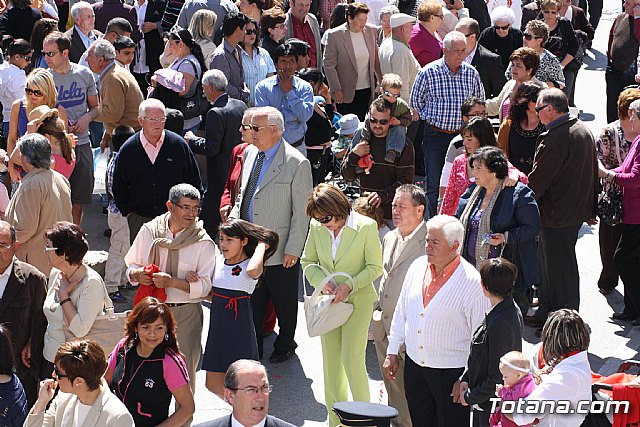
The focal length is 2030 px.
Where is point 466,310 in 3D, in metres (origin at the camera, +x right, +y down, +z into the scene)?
(0.86, 0.57, 11.97)

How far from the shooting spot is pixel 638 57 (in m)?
22.8

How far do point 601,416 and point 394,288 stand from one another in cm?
256

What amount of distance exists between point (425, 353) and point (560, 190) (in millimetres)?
3960

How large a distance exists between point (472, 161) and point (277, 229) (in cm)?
174

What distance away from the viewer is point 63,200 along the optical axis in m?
15.2

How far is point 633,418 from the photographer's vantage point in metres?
11.1

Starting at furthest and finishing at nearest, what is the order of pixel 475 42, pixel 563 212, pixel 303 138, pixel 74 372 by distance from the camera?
pixel 475 42
pixel 303 138
pixel 563 212
pixel 74 372

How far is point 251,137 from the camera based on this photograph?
15.3m

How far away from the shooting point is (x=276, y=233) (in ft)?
45.2

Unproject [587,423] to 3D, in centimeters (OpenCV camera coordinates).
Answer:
(147, 115, 1114)

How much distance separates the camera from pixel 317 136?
19.9m

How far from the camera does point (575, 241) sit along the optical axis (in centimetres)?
1610

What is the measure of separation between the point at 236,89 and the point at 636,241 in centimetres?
546

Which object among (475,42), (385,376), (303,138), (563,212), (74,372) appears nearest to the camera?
(74,372)

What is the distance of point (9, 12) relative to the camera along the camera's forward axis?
79.0 ft

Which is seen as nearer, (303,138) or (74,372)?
(74,372)

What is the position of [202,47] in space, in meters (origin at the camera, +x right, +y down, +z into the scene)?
(-1.27, -1.79, 21.86)

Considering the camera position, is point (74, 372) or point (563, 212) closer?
point (74, 372)

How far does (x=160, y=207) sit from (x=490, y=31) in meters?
8.66

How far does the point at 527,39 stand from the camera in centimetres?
2084

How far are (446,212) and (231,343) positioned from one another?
2907 millimetres
